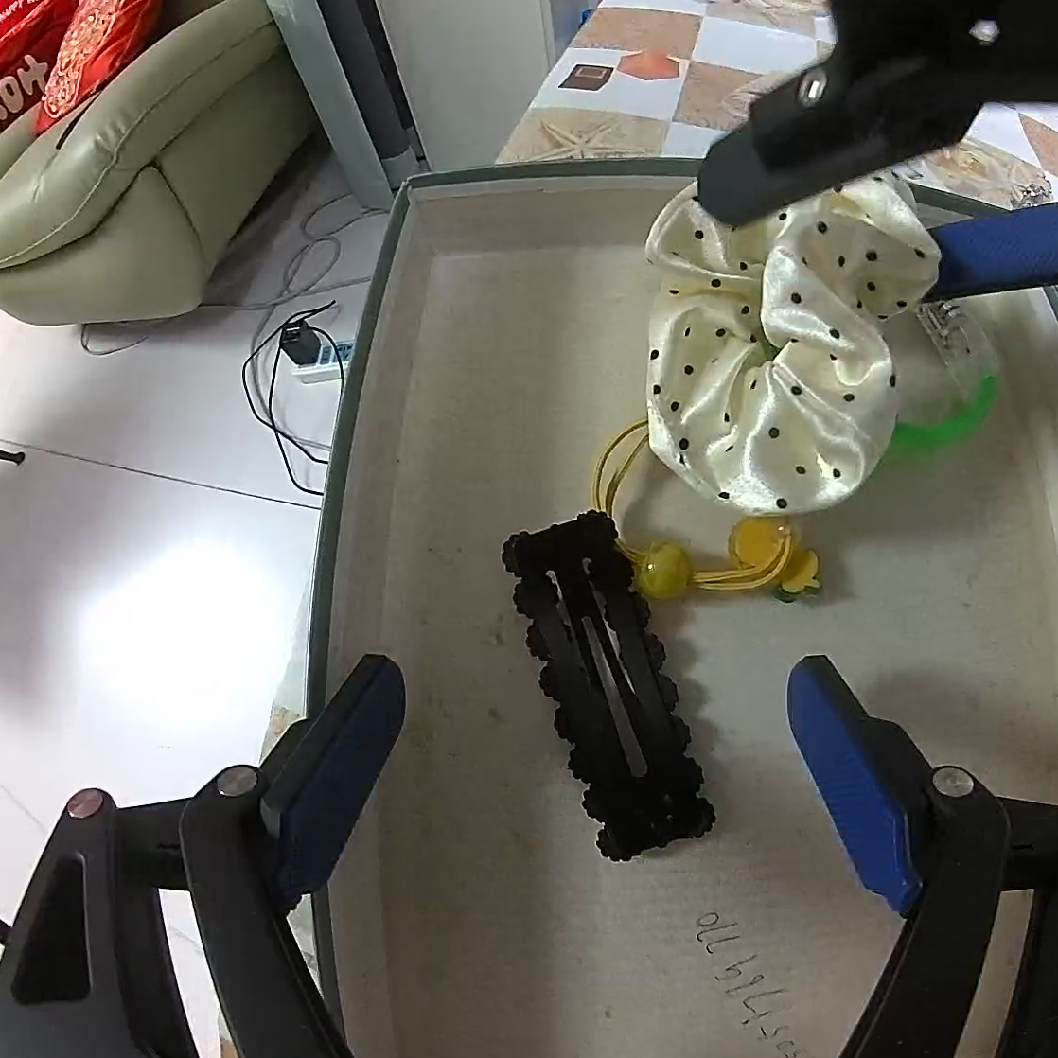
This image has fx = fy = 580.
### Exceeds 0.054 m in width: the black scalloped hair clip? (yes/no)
no

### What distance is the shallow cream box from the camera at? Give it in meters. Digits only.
0.167

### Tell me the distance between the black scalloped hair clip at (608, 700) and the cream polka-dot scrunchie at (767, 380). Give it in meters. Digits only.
0.082

